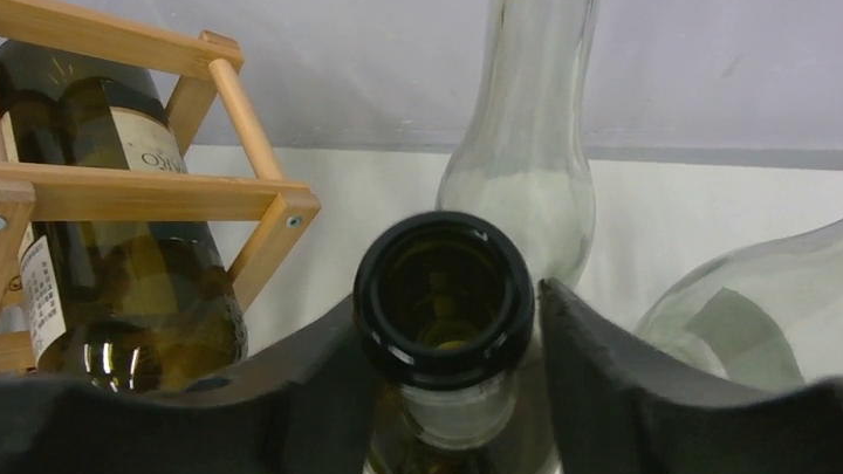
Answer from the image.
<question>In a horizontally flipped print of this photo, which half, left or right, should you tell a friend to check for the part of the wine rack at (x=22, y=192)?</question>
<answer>Right</answer>
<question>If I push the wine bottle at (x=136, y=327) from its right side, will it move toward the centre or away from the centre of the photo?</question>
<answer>Away from the centre</answer>
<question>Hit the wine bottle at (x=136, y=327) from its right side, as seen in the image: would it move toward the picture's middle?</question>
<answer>No</answer>
